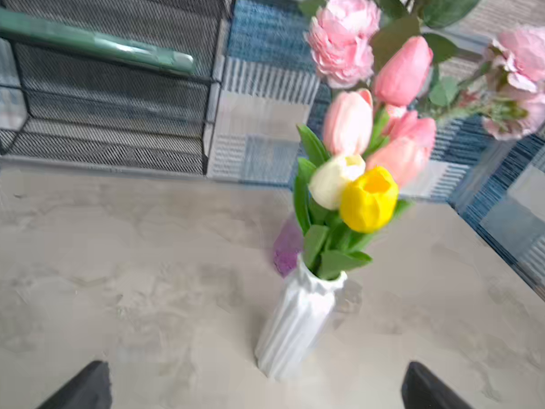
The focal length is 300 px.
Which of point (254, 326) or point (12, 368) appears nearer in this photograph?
point (12, 368)

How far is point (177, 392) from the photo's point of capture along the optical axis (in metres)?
0.347

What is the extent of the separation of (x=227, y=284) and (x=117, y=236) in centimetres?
20.0

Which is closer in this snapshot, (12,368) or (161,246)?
(12,368)

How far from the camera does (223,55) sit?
547 mm

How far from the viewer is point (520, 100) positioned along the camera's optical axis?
1.148 ft

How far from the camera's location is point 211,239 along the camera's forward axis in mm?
545

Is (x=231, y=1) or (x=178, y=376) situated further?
(x=231, y=1)

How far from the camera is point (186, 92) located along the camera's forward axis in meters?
0.552

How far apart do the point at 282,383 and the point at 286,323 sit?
0.112 metres

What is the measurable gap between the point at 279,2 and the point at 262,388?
56.8 centimetres

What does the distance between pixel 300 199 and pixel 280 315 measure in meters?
0.130

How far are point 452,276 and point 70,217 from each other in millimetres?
761

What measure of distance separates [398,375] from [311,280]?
267 mm

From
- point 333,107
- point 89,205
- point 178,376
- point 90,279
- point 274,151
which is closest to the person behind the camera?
point 333,107

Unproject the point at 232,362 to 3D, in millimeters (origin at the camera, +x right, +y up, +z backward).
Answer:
(-53, -194, -391)

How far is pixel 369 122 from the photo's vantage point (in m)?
0.221

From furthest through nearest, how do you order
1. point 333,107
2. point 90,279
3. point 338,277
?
point 90,279
point 338,277
point 333,107

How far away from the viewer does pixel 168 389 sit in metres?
0.346

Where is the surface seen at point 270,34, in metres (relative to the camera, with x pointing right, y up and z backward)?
(-0.006, 0.291, -0.554)

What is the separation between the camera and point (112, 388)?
33.1cm

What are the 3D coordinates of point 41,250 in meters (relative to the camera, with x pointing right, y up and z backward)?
(-0.349, -0.066, -0.436)

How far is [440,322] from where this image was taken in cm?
55.1
